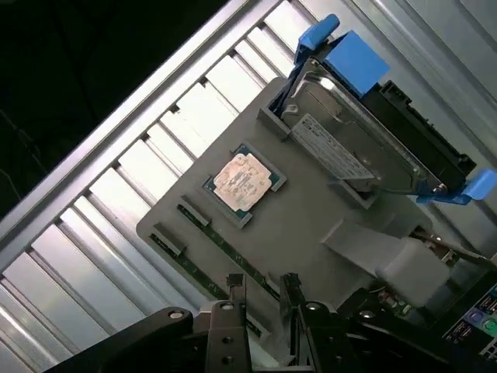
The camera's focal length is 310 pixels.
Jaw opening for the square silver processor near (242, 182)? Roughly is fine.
about 4 centimetres
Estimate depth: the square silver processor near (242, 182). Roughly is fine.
about 28 centimetres
